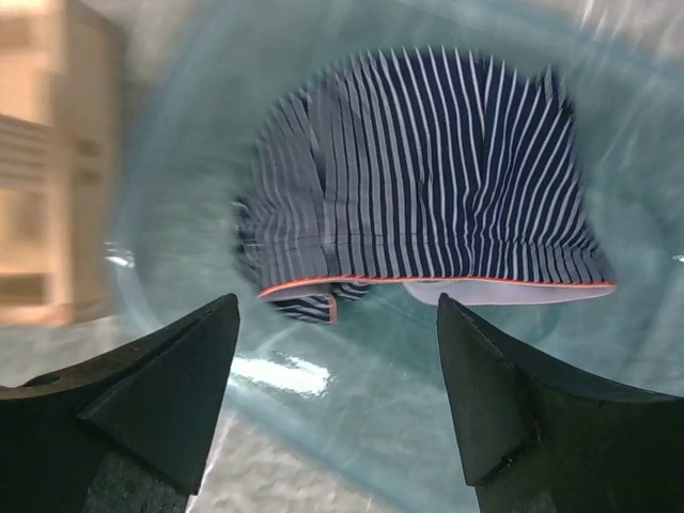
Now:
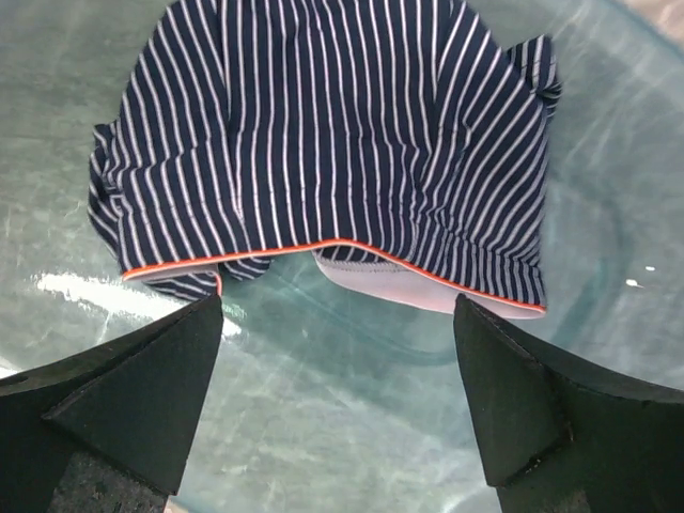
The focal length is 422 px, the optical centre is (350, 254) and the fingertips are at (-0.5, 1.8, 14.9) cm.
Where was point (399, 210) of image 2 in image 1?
[454, 241]
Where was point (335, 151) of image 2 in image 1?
[402, 202]
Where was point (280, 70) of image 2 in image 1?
[359, 139]
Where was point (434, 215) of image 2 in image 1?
[488, 233]
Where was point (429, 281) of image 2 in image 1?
[495, 284]
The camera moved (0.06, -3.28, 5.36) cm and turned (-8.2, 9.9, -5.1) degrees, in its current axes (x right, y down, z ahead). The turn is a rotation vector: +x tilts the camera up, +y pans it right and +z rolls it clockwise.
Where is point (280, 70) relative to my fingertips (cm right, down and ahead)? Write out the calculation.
In image 1: (359, 139)
Lens distortion: small
With the camera's turn undone = (359, 139) rotated by (8.2, -9.9, 5.1) degrees = (298, 67)
Disparity in x = 298 - 280 = 18 px
Pixels from centre = 298 - 350 = -52 px
Depth = (focal length × move right - pixels from centre × move ahead) / disparity = (422 × 0.06 - (-52) × 5.36) / 18 = (25.32 - (-278.72)) / 18 = 304.04 / 18 = 16.9 cm
Right of the camera = (x - centre x) × depth / focal length = (280 - 350) × 16.9 / 422 = -2.8 cm
Down from the camera = (y - centre y) × depth / focal length = (70 - 254) × 16.9 / 422 = -7.4 cm
Offset = (right, down, depth) - fingertips = (-2.8, -7.4, 16.9) - (-0.5, 1.8, 14.9) = (-2.3, -9.2, 2.0) cm
Would the fingertips close on that exact spot? no
